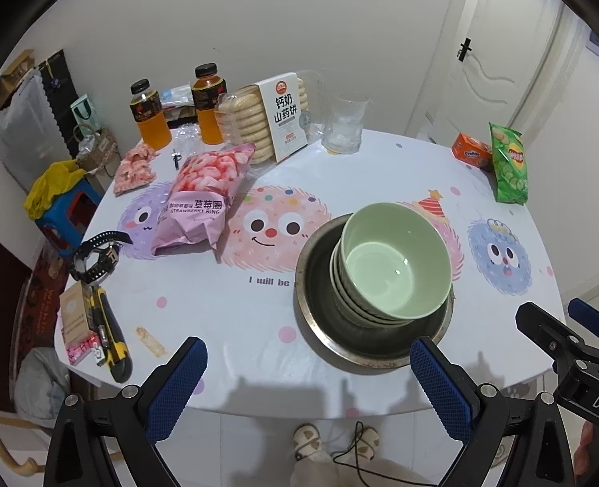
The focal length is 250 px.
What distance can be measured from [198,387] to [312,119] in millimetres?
484

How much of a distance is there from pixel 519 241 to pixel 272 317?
515 millimetres

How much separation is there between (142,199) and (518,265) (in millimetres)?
728

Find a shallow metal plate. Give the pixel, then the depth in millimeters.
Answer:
(319, 307), 253 millimeters

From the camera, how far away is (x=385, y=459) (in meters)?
0.66

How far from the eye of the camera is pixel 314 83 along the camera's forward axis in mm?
902

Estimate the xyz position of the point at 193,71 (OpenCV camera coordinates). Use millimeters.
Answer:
(-465, -766, 810)

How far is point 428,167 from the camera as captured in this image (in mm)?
457

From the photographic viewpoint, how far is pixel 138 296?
29.1 cm

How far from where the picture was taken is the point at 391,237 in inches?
10.43

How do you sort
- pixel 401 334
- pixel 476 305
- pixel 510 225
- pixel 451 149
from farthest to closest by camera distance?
pixel 451 149 → pixel 510 225 → pixel 476 305 → pixel 401 334

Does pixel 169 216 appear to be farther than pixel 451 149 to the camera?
No

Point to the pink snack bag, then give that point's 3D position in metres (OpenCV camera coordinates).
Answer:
(205, 198), at (-0.120, -0.059, 0.298)

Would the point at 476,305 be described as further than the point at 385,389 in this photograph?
Yes

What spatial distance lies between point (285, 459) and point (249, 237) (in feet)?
2.95

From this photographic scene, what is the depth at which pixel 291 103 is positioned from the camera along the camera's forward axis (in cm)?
38.0

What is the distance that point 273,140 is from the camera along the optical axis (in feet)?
1.28

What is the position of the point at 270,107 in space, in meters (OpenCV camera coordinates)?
(-0.047, -0.218, 0.350)

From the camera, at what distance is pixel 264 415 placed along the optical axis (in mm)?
221
